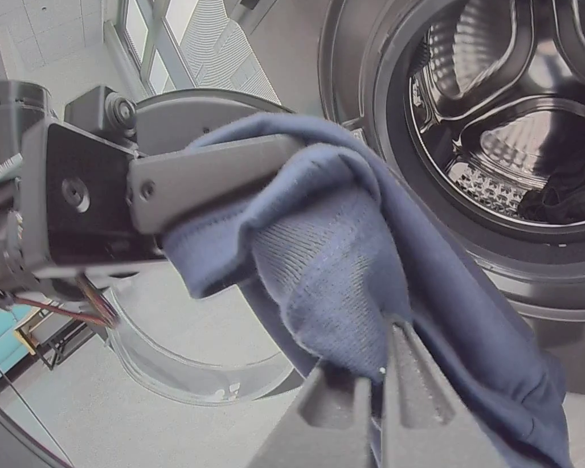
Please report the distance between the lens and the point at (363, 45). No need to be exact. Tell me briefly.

Close to 25 centimetres.

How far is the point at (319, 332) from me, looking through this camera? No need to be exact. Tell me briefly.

Roughly 8 centimetres from the viewpoint.

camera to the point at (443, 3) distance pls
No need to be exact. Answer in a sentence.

Its depth is about 16 centimetres.

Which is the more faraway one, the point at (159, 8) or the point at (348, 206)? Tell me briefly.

Farther: the point at (159, 8)

